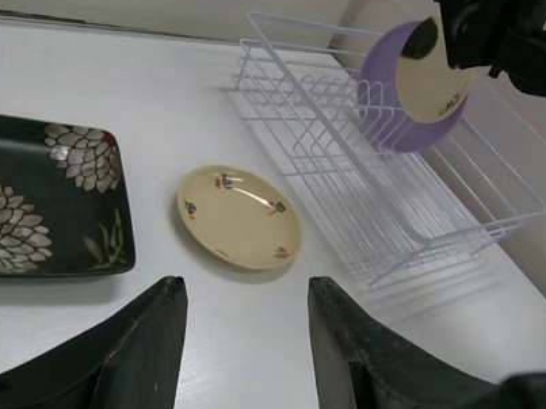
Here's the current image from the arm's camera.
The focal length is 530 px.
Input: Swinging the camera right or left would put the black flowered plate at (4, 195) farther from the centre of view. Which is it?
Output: Right
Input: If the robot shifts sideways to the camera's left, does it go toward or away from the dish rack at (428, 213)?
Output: Away from
